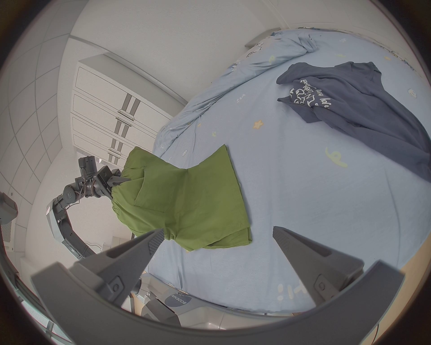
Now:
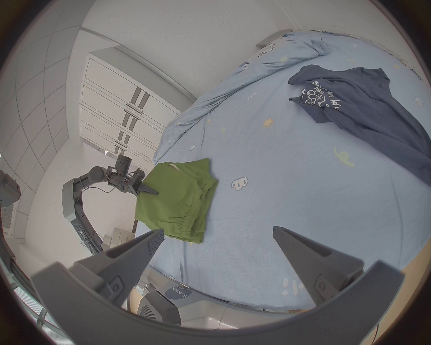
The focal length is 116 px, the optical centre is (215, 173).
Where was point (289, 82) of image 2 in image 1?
[278, 82]
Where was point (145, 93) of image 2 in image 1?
[136, 99]
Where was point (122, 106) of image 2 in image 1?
[114, 114]
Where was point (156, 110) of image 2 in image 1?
[148, 115]
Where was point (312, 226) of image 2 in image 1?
[305, 231]
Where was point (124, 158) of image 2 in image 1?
moved
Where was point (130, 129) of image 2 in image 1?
[123, 136]
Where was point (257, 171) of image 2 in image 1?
[248, 175]
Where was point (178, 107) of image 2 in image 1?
[170, 112]
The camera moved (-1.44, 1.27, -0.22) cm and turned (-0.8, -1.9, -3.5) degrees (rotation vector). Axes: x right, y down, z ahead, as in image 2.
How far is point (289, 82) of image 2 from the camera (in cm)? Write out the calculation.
In image 1: (278, 82)
Lens distortion: too large to triangulate
Depth by eye: about 28.7 cm
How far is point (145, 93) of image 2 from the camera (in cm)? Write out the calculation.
In image 1: (136, 99)
Lens distortion: too large to triangulate
Depth by eye: about 104.7 cm
